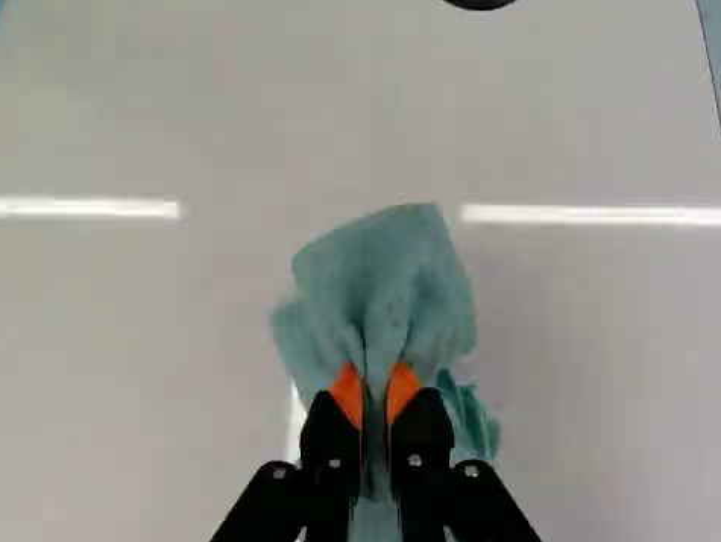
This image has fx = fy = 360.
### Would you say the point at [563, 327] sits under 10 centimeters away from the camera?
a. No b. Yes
a

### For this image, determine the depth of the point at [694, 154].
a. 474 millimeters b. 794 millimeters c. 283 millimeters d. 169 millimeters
c

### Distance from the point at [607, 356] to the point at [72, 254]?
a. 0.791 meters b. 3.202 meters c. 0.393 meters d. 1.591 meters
c

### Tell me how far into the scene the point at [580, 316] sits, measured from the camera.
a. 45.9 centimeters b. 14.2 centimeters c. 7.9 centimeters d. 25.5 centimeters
d

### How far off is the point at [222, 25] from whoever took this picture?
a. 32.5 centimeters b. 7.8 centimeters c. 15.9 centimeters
a

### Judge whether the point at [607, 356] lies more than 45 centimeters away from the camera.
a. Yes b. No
b

